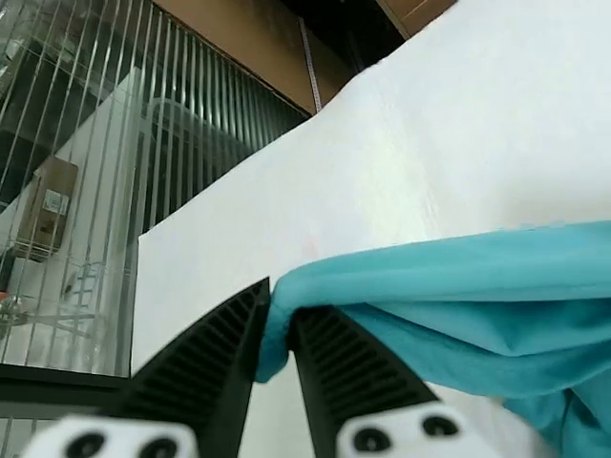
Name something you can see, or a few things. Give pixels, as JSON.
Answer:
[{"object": "teal shirt", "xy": [459, 285]}]

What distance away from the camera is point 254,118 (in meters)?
1.142

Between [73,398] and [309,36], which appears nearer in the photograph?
[73,398]

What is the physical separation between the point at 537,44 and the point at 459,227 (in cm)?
15.9

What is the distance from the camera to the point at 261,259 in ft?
1.440

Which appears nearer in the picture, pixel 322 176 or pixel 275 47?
pixel 322 176

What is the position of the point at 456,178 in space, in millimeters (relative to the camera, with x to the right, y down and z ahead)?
(116, -38, 330)

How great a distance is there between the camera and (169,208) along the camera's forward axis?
2.565ft

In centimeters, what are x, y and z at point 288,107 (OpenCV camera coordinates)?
(-4.9, -36.5, 129.3)

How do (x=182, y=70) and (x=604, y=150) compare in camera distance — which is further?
(x=182, y=70)

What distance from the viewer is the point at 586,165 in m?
0.276

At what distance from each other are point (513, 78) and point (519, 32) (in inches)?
1.79

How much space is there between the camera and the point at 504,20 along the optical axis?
363 mm

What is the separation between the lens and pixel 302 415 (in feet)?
1.122

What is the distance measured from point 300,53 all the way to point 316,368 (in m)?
1.521

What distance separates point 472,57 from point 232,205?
29.1 cm

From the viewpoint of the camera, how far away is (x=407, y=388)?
8.9 centimetres

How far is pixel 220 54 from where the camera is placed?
1140mm
